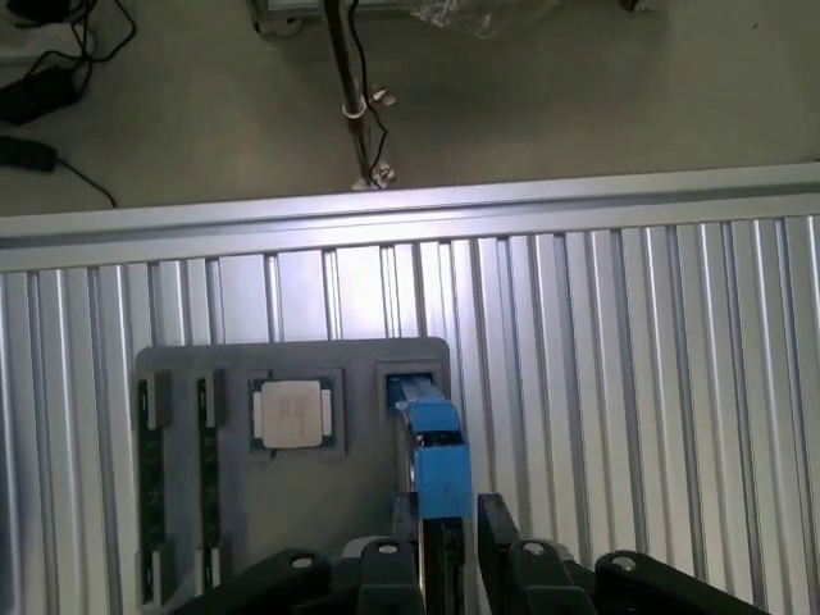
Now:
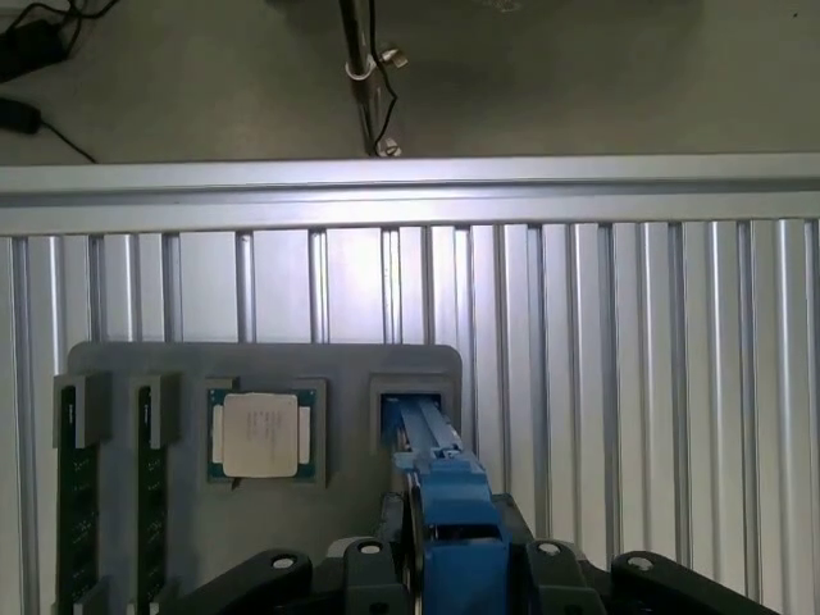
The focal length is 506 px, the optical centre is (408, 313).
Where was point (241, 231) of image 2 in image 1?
[268, 253]
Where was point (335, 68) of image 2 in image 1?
[329, 99]
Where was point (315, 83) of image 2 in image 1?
[312, 112]
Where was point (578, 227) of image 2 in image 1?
[538, 237]
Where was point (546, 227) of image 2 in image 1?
[512, 239]
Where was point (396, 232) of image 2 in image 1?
[392, 249]
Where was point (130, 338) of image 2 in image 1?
[183, 343]
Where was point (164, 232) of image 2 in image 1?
[206, 257]
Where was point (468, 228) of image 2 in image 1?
[449, 243]
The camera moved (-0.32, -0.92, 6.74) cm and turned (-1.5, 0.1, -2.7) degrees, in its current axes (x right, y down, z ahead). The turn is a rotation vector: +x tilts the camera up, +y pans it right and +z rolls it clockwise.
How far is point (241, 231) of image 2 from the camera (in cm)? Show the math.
Match in image 1: (268, 253)
Lens distortion: small
Corrected for the turn = (268, 253) rotated by (1.5, -0.1, 2.7) degrees = (270, 233)
Shift in x = 270 − 241 = 29 px
Pixels from centre = 270 − 408 = -138 px
Depth = (focal length × move right − pixels from centre × move ahead) ÷ shift = (506 × (-0.32) − (-138) × 6.74) ÷ 29 = (-161.92 − (-930.12)) ÷ 29 = 768.2 ÷ 29 = 26.5 cm
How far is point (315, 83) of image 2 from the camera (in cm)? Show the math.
Match in image 1: (312, 112)
Lens distortion: small
Corrected for the turn = (312, 112) rotated by (1.5, -0.1, 2.7) degrees = (320, 92)
Shift in y = 92 − 83 = 9 px, too small to triangulate
Estimated depth ≈ 113.0 cm
